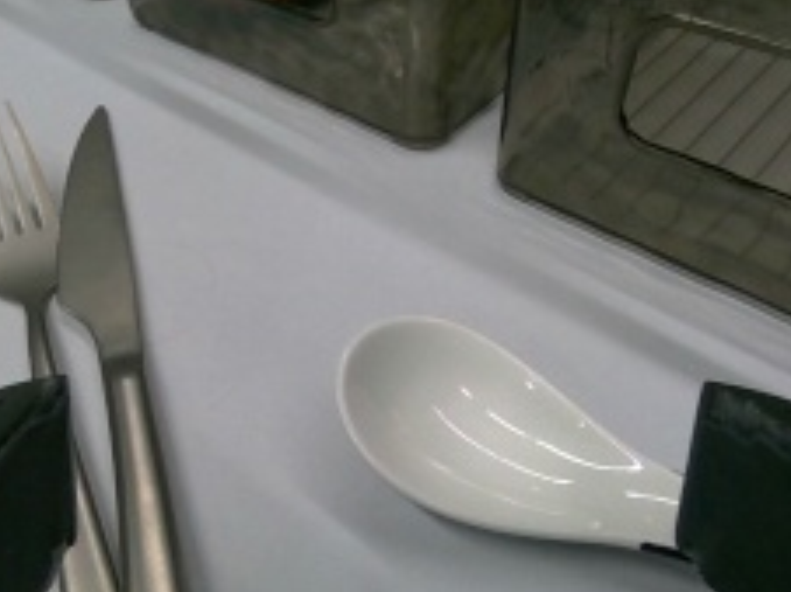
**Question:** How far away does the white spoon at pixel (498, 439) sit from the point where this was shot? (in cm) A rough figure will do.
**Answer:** 15 cm

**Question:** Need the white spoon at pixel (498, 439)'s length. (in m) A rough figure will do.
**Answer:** 0.07 m

